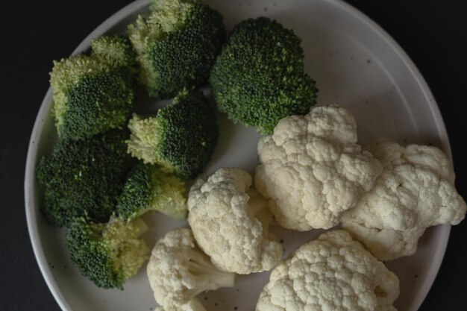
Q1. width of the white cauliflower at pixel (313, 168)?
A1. 6.9 cm.

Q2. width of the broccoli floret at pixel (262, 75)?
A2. 6.1 cm.

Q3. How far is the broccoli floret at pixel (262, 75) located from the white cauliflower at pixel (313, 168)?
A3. 5.6 cm.

